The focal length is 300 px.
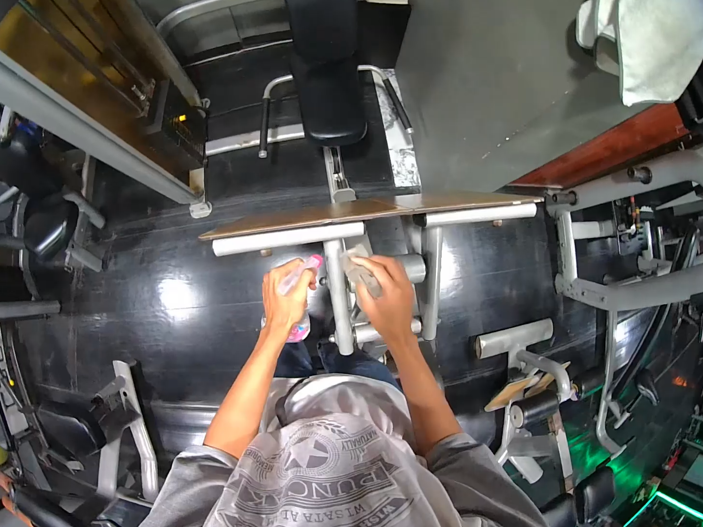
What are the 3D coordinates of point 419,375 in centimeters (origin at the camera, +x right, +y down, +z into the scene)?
(10.6, 17.2, 42.9)

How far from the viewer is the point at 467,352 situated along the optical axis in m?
1.378

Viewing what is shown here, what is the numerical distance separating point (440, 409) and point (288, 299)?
0.286 m

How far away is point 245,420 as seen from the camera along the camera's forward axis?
0.342 m

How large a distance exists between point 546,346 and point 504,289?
413 mm

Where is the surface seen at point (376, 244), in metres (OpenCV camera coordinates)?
(0.113, -0.088, 1.357)

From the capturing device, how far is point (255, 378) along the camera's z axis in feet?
1.208

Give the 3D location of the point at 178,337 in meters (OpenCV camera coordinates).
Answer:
(-0.852, 0.374, 1.261)

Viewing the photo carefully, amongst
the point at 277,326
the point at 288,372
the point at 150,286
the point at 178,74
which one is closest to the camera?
the point at 277,326

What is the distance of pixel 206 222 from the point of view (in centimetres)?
127.1

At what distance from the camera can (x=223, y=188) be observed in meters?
1.325

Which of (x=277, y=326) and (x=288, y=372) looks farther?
(x=288, y=372)

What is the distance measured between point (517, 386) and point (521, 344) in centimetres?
23.9

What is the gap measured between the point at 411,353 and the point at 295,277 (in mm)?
213

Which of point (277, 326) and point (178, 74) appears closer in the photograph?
point (277, 326)

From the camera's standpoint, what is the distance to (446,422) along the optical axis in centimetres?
39.2

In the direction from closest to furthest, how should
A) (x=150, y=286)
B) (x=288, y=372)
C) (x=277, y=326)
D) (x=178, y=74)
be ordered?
(x=277, y=326)
(x=288, y=372)
(x=178, y=74)
(x=150, y=286)

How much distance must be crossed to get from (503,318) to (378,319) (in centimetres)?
124.1

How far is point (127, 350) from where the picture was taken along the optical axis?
120.6cm

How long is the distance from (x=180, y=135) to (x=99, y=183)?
67.7 centimetres

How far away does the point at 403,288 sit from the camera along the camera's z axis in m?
0.440

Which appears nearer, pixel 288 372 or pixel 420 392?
pixel 420 392

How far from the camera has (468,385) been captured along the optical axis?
1317 mm
